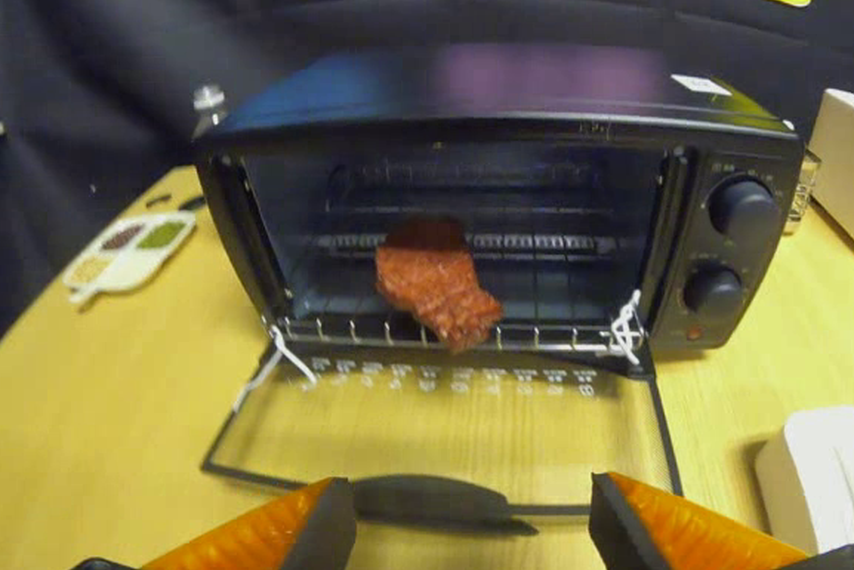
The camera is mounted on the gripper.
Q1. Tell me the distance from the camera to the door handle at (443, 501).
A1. 242 mm

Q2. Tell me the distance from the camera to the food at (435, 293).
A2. 267 mm

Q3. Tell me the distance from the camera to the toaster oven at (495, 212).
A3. 396 mm

